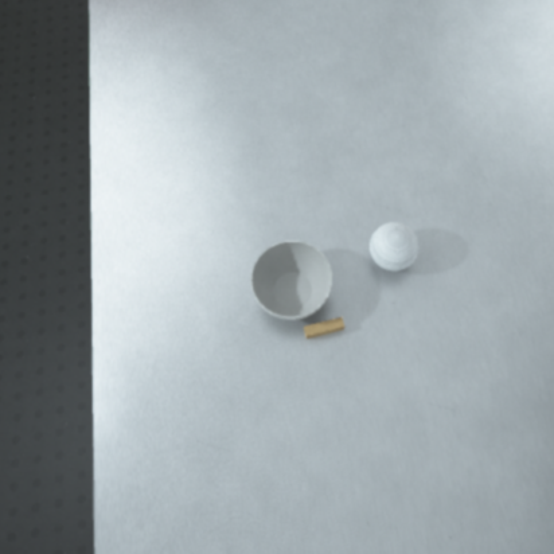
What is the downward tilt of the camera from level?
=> 70 deg
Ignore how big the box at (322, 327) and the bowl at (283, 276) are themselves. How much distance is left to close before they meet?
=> 1.2cm
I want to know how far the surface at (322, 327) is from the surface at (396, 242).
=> 14.9cm
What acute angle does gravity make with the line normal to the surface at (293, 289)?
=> 0 deg
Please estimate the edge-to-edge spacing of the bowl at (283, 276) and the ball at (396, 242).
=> 6.3cm
